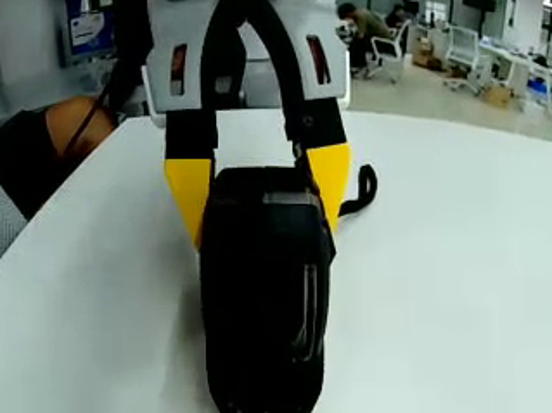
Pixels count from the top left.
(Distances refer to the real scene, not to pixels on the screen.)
measured distance point [442, 199] to point [539, 113] = 174 inches
measured distance point [539, 320] to point [132, 275] = 10 inches
measured distance point [383, 12] to point [525, 209] = 211 inches
point [539, 113] distance from lens = 134 inches
how much farther point [442, 199] is than point [539, 320] = 5 inches
distance from camera to point [424, 12] = 177 inches
point [383, 12] z distance from camera = 183 inches
more distant: point [132, 275] or point [525, 209] = point [525, 209]
